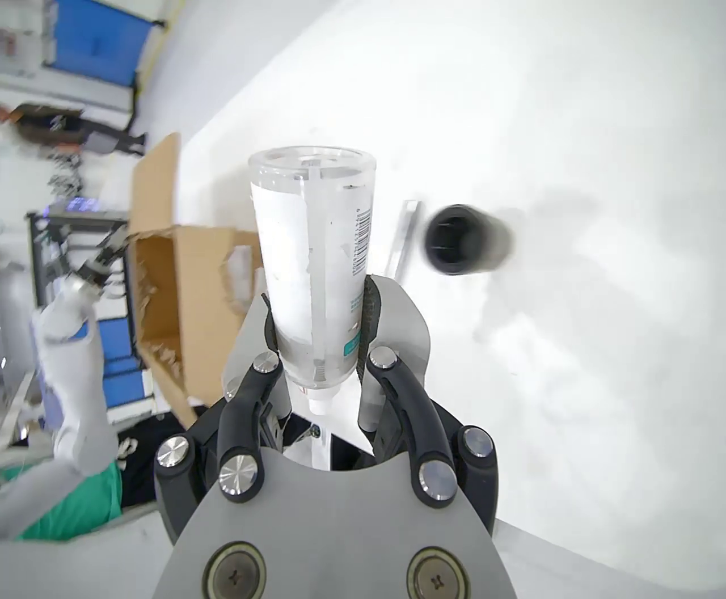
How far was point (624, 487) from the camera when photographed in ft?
0.616

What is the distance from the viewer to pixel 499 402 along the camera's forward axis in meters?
0.251

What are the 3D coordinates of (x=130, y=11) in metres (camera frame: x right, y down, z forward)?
(-2.166, -2.773, 2.330)

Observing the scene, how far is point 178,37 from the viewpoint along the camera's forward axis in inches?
96.84

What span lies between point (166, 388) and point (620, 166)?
2.082ft

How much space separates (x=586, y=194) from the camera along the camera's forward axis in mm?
193

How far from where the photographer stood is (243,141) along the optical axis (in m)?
0.525

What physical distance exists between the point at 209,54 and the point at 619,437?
119.58 inches

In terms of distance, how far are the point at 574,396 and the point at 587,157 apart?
0.616ft

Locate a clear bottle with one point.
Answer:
(312, 256)

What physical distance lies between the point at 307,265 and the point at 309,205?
1.9 cm

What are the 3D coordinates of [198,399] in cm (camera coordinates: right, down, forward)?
(-20.8, 14.5, 36.5)

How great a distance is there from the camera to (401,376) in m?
0.081

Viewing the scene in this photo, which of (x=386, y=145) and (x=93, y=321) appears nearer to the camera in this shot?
(x=386, y=145)

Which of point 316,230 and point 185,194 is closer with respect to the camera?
point 316,230

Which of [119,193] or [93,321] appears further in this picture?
[119,193]

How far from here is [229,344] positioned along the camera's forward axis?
0.310 meters

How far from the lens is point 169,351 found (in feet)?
1.598
